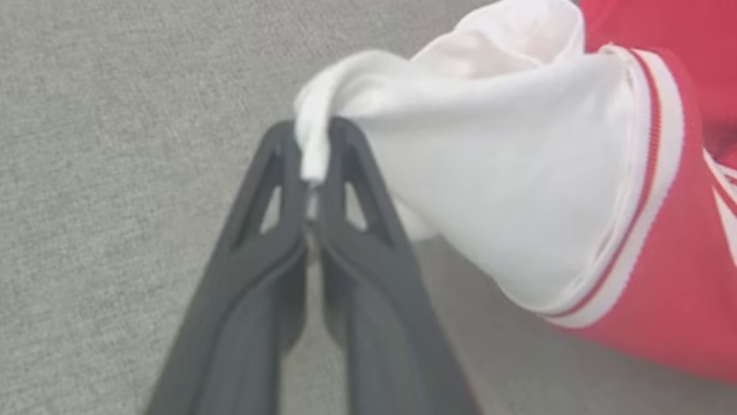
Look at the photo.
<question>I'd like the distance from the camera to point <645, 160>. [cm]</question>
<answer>About 16 centimeters.</answer>
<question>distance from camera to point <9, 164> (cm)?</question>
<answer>Somewhere near 25 centimeters.</answer>
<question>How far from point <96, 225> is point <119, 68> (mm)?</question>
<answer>It comes to 73 millimeters.</answer>
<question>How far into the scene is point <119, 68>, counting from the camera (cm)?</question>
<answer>28 centimeters, roughly.</answer>
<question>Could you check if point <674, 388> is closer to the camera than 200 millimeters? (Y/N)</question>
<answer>N</answer>
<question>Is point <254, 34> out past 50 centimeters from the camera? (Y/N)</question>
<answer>N</answer>
